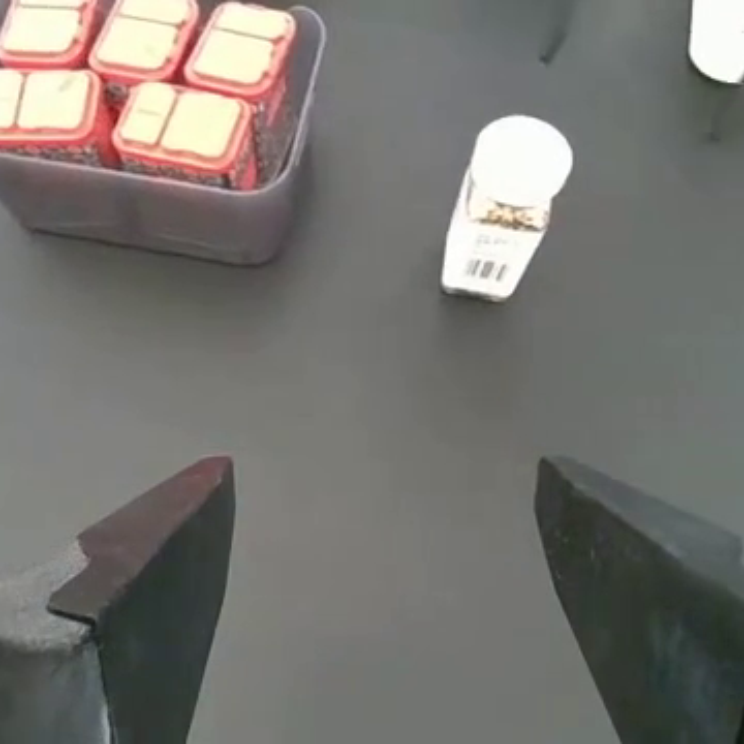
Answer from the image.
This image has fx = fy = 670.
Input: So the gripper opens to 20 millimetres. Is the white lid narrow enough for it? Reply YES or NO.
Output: NO
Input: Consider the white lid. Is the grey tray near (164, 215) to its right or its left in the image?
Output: left
